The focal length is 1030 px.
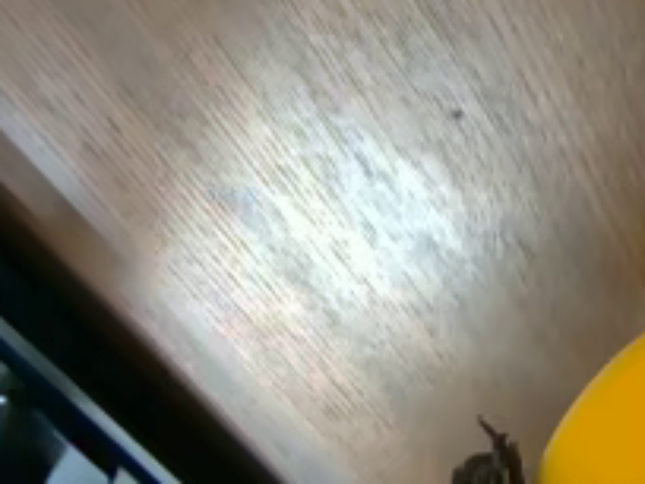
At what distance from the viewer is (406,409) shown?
0.316 meters

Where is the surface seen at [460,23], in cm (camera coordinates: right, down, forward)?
(3.0, -4.7, 21.9)

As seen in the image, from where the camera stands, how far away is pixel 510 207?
251mm

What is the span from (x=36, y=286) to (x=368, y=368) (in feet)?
0.307

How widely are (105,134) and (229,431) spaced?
0.384ft

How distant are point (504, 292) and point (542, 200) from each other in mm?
34

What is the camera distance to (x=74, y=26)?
0.248m

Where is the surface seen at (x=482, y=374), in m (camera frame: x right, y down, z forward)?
(0.046, 0.038, 0.297)

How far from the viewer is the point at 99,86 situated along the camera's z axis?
258mm

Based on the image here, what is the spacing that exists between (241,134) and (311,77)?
2.6 cm

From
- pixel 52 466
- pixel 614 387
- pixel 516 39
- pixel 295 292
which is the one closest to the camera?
pixel 614 387

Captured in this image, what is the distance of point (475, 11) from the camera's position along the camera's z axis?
21.6cm

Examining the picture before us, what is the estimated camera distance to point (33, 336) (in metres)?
0.304

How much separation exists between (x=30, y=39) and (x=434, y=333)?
12.6 centimetres

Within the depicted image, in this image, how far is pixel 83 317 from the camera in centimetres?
31.8

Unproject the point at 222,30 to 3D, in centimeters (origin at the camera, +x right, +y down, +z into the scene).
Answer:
(-2.1, -4.8, 23.8)

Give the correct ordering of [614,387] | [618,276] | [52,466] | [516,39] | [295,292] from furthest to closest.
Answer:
[52,466] > [295,292] > [618,276] > [516,39] > [614,387]

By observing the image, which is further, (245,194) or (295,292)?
(295,292)

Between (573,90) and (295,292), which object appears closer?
(573,90)

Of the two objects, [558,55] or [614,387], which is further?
[558,55]

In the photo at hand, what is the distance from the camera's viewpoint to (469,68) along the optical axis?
227mm

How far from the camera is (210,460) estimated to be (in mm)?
345

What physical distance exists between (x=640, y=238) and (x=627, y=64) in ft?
0.169
